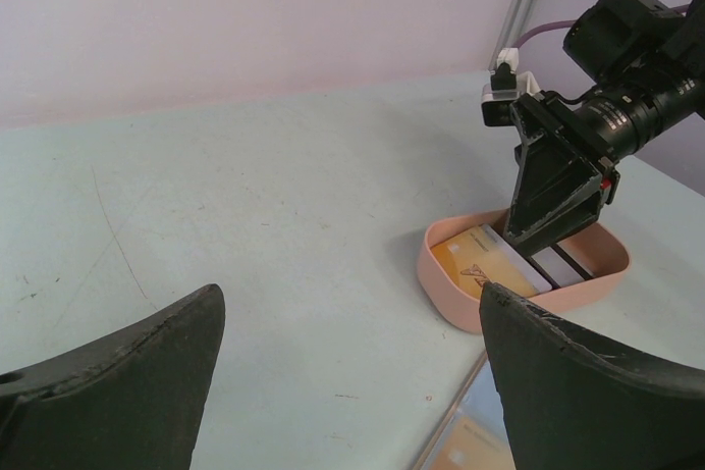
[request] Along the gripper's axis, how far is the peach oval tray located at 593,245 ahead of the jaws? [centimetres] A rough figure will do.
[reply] about 18cm
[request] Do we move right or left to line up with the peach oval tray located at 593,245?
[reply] right
